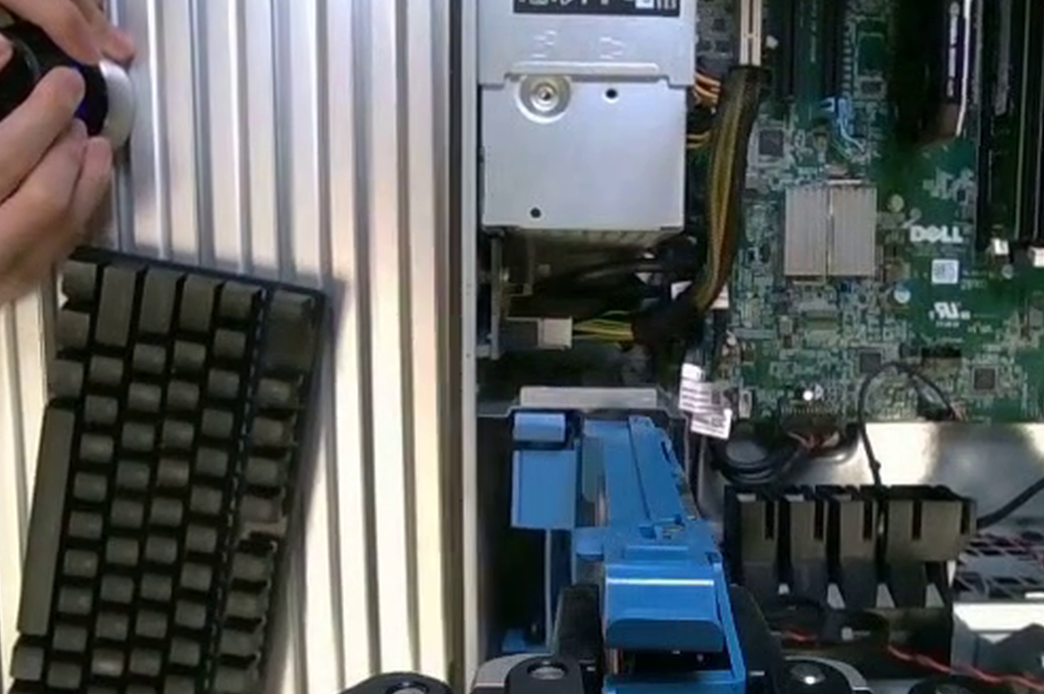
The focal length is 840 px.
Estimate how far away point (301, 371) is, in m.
0.408
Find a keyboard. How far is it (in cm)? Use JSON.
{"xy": [183, 371], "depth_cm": 39.9}
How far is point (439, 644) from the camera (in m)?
0.446
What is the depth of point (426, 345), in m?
0.432
